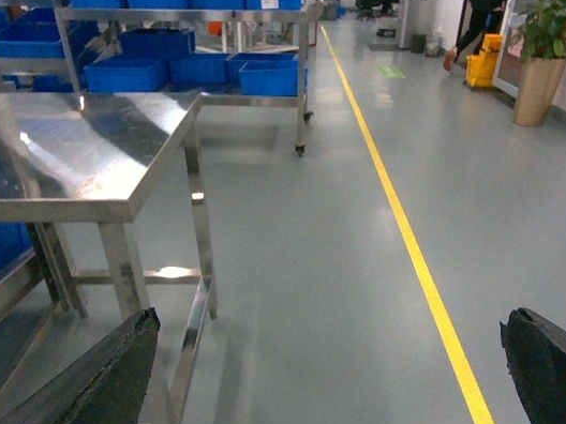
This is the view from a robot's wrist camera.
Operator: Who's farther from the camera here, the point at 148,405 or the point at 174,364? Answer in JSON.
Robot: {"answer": "point at 174,364"}
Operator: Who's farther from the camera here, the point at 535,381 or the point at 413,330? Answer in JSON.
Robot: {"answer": "point at 413,330"}
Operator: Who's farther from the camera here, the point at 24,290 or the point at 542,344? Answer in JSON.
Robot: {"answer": "point at 24,290"}
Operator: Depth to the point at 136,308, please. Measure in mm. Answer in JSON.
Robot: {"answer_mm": 707}
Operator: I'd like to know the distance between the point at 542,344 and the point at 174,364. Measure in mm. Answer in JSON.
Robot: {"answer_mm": 1374}
